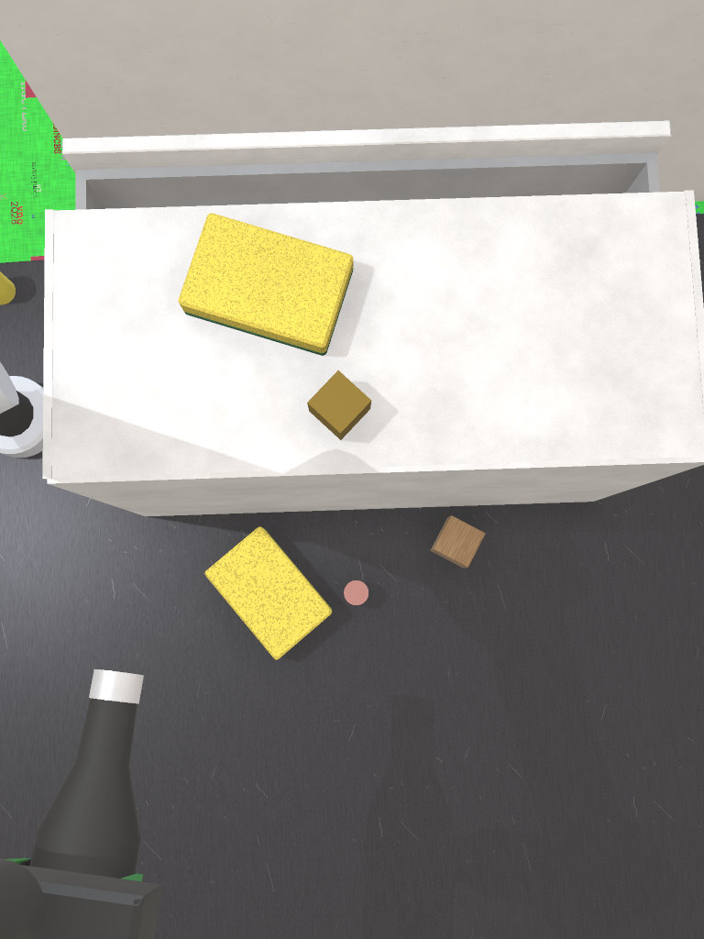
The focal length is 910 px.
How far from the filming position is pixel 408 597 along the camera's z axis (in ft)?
3.004

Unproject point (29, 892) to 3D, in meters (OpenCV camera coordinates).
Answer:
(-0.142, 0.187, 0.400)

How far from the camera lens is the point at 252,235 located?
0.619 metres

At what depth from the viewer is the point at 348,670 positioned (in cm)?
90.6

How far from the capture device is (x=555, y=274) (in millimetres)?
643

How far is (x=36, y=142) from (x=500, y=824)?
1580 mm

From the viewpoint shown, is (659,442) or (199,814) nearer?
(659,442)

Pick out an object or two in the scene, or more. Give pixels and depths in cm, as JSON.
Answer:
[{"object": "block", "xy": [339, 404], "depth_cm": 59.9}]

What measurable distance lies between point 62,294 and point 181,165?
0.456 feet

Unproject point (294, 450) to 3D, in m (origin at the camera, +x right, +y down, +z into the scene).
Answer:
(-0.040, -0.013, 0.626)

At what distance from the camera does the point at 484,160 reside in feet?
2.263

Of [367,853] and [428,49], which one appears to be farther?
[428,49]

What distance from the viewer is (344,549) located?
921 millimetres

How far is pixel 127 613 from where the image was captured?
2.993ft

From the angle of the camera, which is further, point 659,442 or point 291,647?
point 291,647

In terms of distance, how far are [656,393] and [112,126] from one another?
103.3cm

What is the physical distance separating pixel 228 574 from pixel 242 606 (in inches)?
1.33

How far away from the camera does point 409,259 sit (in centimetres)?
64.4
